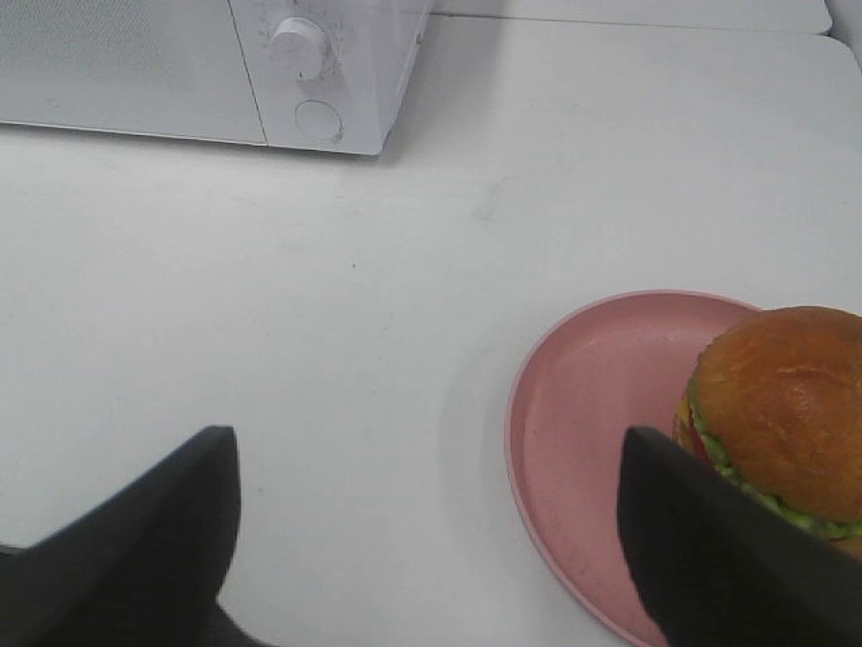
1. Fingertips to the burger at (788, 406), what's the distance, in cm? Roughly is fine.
24 cm away.
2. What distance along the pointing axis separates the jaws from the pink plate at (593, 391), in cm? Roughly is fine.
About 25 cm along the axis.
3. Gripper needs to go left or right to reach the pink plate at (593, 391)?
Right, I think.
